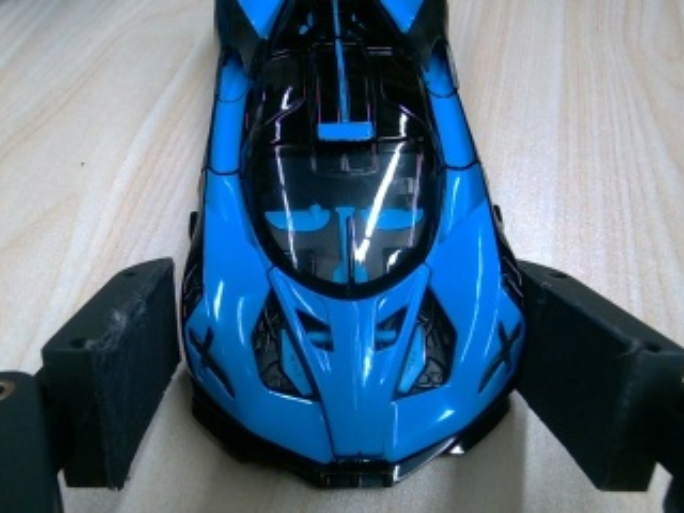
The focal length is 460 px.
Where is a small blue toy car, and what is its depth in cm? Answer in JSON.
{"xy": [353, 321], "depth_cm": 7.6}
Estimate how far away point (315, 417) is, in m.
0.073
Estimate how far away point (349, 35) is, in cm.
9.7
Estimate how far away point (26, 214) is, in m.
0.129
